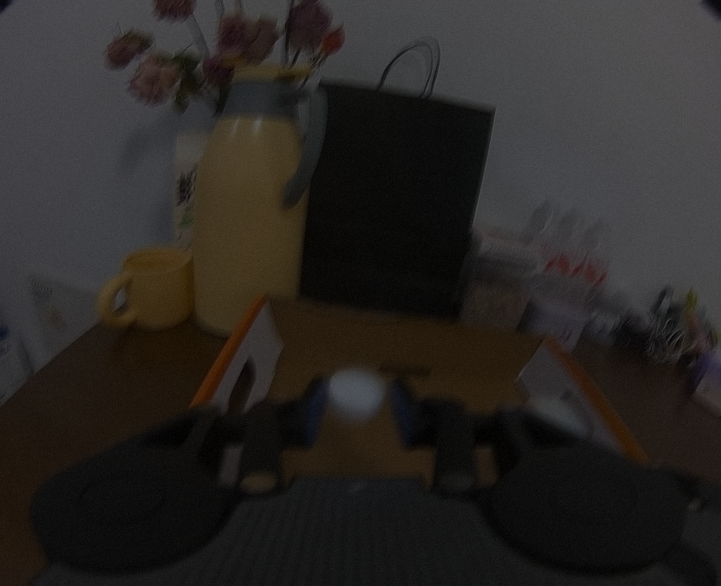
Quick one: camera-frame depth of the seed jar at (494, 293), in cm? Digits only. 47.0
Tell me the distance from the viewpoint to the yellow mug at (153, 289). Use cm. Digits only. 34.1
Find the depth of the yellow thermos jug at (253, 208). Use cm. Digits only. 32.6
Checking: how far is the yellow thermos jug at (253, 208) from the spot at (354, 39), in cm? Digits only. 38.3
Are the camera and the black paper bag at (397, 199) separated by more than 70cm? No.
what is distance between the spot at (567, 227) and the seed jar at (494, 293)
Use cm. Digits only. 22.5
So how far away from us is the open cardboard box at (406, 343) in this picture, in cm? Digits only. 35.7
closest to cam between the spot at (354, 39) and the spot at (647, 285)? spot at (354, 39)
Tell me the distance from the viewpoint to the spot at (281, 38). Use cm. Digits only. 37.5
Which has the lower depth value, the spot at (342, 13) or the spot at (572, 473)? spot at (572, 473)
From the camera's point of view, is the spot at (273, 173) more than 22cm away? Yes.
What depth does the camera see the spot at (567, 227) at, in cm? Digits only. 52.0
